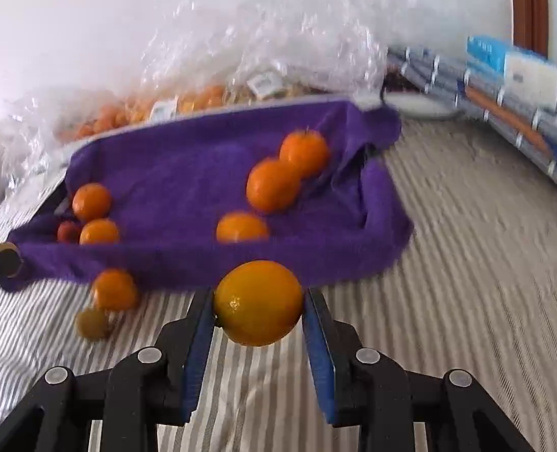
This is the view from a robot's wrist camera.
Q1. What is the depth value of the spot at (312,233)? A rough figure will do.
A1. ~22 cm

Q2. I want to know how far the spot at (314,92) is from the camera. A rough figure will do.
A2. ~39 cm

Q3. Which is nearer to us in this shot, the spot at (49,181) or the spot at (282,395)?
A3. the spot at (282,395)

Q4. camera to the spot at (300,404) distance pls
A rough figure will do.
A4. ~14 cm

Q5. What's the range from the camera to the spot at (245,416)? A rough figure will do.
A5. ~14 cm

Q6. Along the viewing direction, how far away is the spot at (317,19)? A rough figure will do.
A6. ~34 cm

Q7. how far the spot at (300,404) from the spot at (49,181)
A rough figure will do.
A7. ~48 cm

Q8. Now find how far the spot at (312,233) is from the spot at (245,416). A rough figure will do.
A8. ~13 cm

